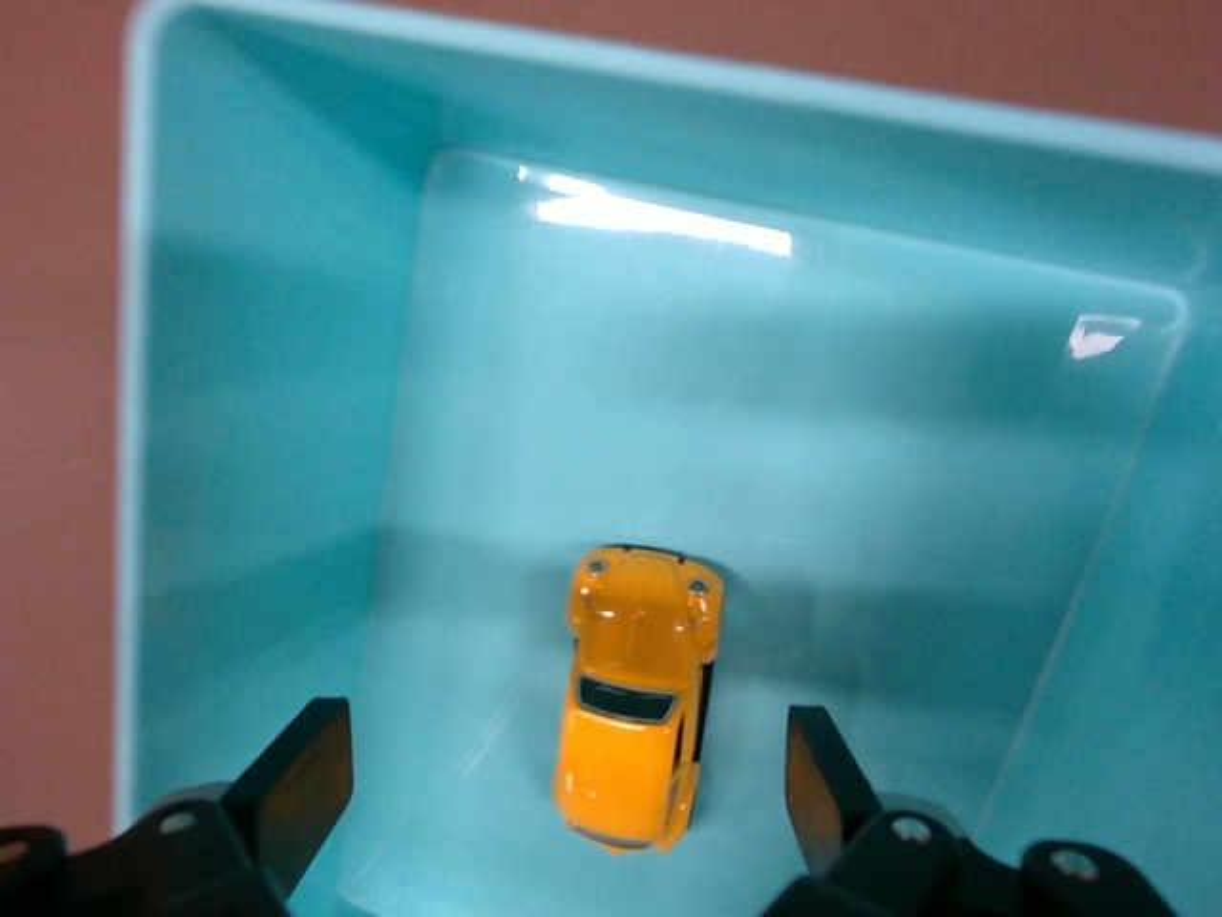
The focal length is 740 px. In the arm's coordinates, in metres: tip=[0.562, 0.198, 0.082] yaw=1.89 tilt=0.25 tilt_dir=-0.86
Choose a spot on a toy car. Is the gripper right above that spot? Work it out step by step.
Toy car: at (636, 723)
Spot straight below the gripper: (626, 642)
Gap right in the image ≈ 0.004 m
Gap up in the image ≈ -0.021 m
Image right, in the arm's axes = (cos(yaw), sin(yaw)) = (cos(1.89), sin(1.89)) = (-0.314, 0.949)
Image up, in the arm's axes = (-sin(yaw), cos(yaw)) = (-0.949, -0.314)
Move = gap right · image right + gap up · image up = 0.004 · (-0.314, 0.949) + (-0.021) · (-0.949, -0.314) = (0.019, 0.010) m
Goal = tip + move = (0.562, 0.198) + (0.019, 0.010) = (0.581, 0.208) m
Length of the move = √(0.019² + 0.010²) = 0.021 m
Lined up (within 0.02 m)? 0.021 ≥ 0.02, so no
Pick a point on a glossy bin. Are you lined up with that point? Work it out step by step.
Glossy bin: at (268, 383)
Spot straight below the gripper: (626, 642)
Gap right in the image ≈ -0.087 m
Gap up in the image ≈ 0.079 m
Image right, in the arm's axes = (cos(yaw), sin(yaw)) = (cos(1.89), sin(1.89)) = (-0.314, 0.949)
Image up, in the arm's axes = (-sin(yaw), cos(yaw)) = (-0.949, -0.314)
Move = gap right · image right + gap up · image up = -0.087 · (-0.314, 0.949) + 0.079 · (-0.949, -0.314) = (-0.048, -0.107) m
Goal = tip + move = (0.562, 0.198) + (-0.048, -0.107) = (0.514, 0.091) m
Length of the move = √((-0.048)² + (-0.107)²) = 0.117 m
Lined up (within 0.02 m)? 0.117 ≥ 0.02, so no
